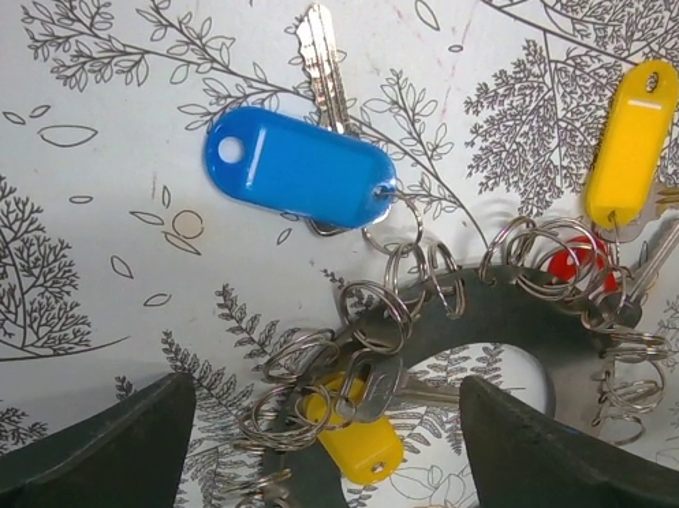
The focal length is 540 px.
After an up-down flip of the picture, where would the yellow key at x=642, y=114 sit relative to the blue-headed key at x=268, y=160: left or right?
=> right
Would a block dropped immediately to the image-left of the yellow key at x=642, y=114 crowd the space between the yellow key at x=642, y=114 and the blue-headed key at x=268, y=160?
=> yes
